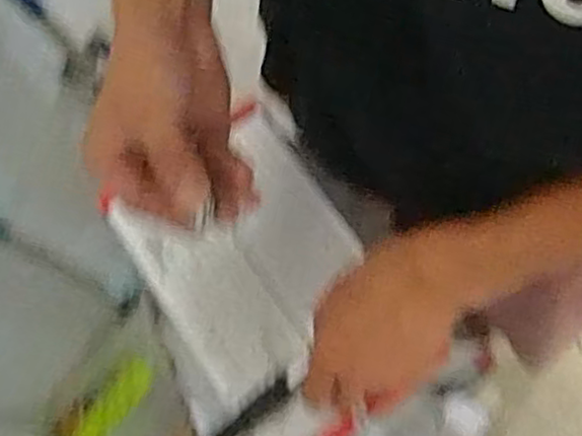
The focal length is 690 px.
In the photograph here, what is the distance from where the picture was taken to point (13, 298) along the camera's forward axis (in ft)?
3.563

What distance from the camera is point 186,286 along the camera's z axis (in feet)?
1.949

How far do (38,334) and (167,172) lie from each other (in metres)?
0.834

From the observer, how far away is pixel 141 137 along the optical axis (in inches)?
16.56

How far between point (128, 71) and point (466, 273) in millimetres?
239

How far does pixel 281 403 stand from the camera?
0.545 m

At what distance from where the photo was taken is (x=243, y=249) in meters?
0.590

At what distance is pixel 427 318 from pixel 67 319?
0.874m

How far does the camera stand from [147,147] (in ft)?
1.369

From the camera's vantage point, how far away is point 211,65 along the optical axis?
44.8 cm

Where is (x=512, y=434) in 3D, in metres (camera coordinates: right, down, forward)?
(0.631, 0.609, 1.939)

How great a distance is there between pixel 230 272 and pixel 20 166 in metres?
0.465

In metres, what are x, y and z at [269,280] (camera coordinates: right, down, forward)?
(-0.014, 0.049, 0.583)

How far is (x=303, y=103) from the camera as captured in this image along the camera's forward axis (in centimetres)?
55.9

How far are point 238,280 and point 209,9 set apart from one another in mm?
229

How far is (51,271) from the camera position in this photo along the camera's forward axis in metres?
1.119

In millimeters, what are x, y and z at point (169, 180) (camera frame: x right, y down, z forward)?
(-64, -22, 404)
